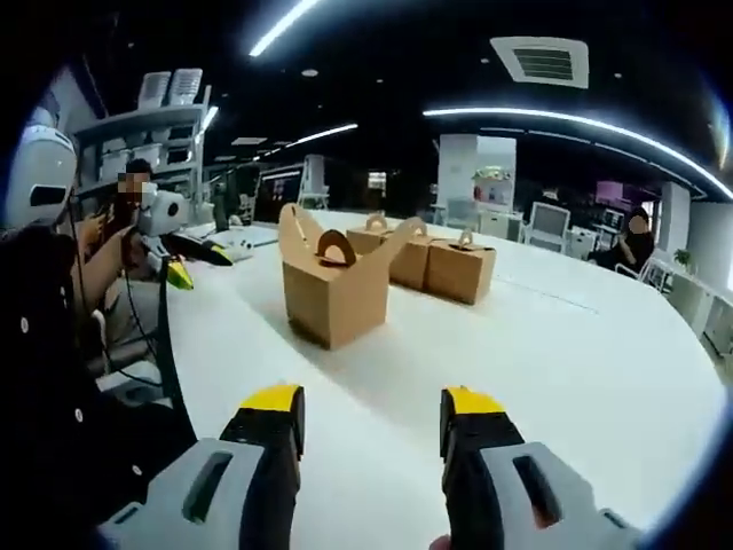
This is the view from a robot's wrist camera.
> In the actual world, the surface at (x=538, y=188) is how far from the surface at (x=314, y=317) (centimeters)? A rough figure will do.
They're about 473 cm apart.
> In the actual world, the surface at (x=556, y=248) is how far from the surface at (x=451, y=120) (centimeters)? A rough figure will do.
They're about 327 cm apart.
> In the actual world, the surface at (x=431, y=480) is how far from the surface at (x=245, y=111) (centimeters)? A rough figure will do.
They're about 502 cm apart.
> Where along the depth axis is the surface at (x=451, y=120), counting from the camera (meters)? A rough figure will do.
Looks like 3.77 m.
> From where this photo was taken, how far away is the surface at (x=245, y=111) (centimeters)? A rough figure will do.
322 cm from the camera.
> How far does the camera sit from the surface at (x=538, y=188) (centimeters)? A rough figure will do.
The depth is 342 cm.
